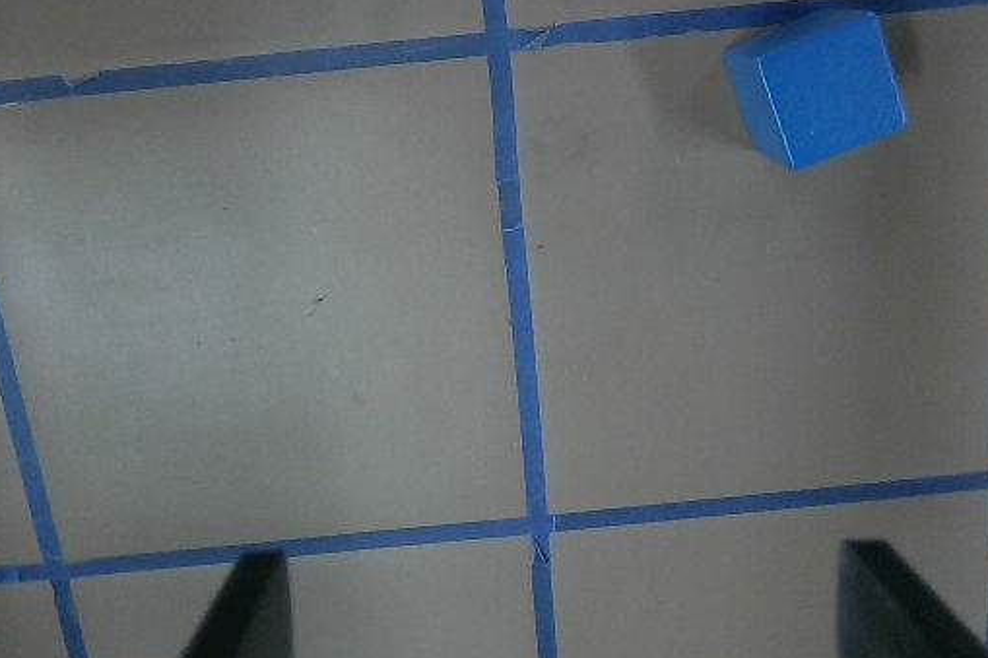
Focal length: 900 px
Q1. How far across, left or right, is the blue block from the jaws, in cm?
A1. About 11.3 cm right, I think.

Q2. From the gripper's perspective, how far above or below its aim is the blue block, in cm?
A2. 9.8 cm up.

